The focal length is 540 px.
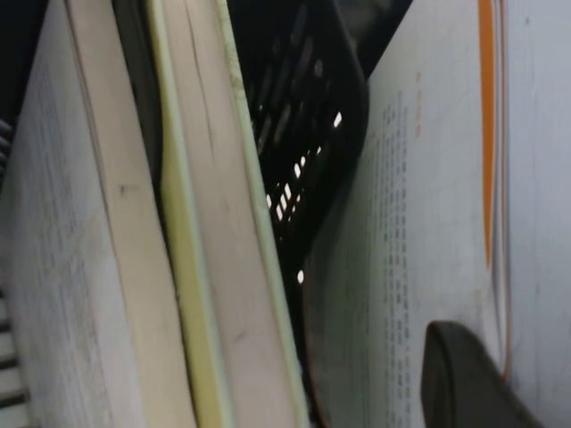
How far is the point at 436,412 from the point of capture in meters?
0.101

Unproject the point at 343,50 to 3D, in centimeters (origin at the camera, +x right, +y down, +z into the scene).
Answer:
(2.5, -6.8, 21.6)

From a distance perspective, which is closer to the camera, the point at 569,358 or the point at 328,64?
the point at 569,358

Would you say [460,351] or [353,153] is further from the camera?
[353,153]

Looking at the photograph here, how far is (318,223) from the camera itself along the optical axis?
249 millimetres

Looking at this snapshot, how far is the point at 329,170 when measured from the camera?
0.232 metres

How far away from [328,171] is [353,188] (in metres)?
0.026

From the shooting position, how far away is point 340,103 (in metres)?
0.222

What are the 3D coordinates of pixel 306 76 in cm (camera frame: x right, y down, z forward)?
(1.1, -6.5, 24.1)

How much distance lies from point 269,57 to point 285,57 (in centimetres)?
1.2

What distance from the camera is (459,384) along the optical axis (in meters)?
0.084

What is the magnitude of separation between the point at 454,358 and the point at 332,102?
15.4 centimetres

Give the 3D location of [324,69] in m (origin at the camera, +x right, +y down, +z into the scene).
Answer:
(0.018, -0.064, 0.229)

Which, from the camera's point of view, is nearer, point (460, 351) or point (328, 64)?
point (460, 351)

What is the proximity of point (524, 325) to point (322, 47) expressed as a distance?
0.513ft

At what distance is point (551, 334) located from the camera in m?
0.100

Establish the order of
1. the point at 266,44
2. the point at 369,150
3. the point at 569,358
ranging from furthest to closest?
1. the point at 266,44
2. the point at 369,150
3. the point at 569,358

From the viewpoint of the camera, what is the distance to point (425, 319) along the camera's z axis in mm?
138

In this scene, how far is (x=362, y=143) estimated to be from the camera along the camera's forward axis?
8.16 inches

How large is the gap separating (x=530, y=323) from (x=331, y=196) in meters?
0.137

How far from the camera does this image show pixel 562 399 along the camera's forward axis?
9.6 cm

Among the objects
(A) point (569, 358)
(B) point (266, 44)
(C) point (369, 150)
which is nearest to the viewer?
(A) point (569, 358)

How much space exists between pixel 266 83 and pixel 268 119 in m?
0.018
